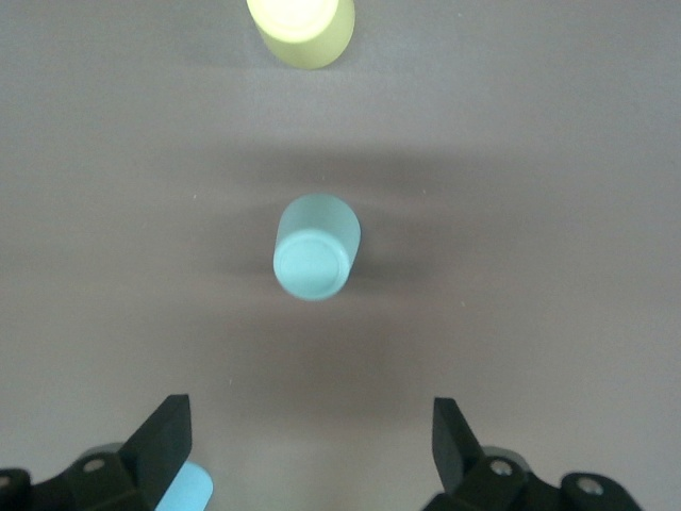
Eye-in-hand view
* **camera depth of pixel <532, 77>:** 0.327 m
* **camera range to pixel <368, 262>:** 0.385 m
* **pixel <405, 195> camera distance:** 0.362 m
